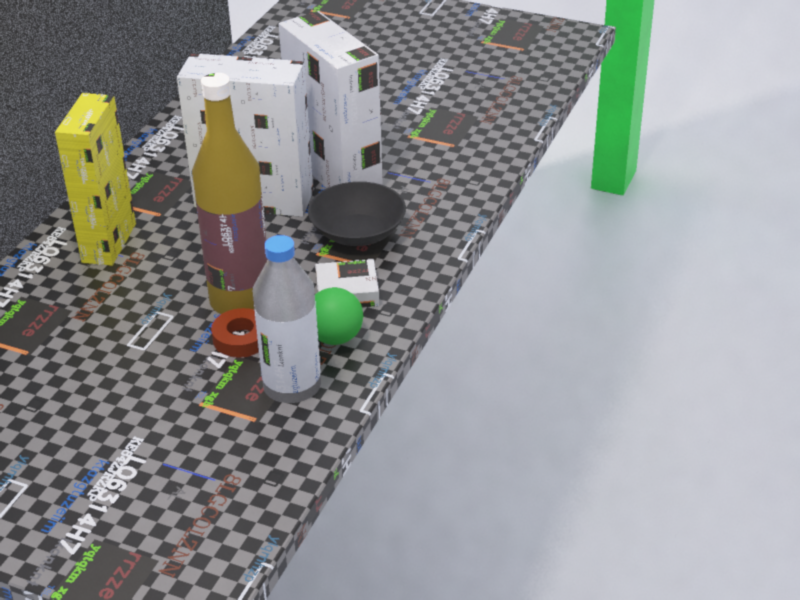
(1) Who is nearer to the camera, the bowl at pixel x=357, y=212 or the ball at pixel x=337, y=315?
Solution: the ball
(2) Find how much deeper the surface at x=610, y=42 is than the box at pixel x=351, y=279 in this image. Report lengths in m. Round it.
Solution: approximately 0.5 meters
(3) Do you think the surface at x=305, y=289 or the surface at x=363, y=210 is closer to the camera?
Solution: the surface at x=305, y=289
